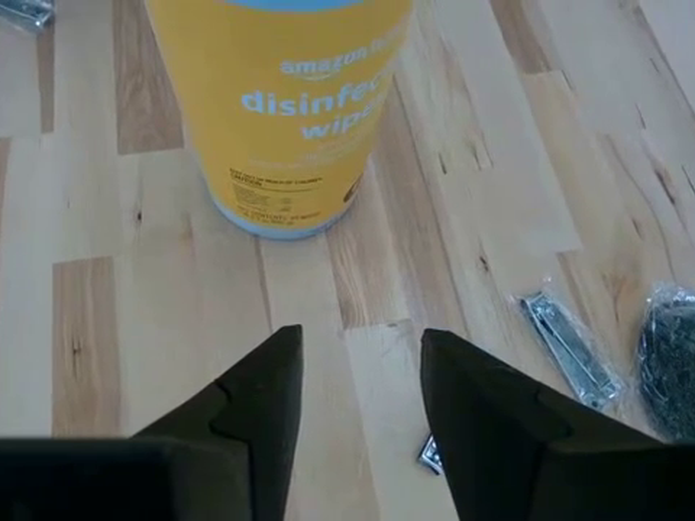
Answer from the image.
how far is the yellow wipes canister at (277, 62) off the gripper centerline, left or right? Answer: left: 25 mm
What forward advance puts the fingertips level with the yellow wipes canister at (277, 62)? Answer: 79 mm
Before grasping, in my camera's picture, do I need to go up or down to point straight at the yellow wipes canister at (277, 62)? Answer: up
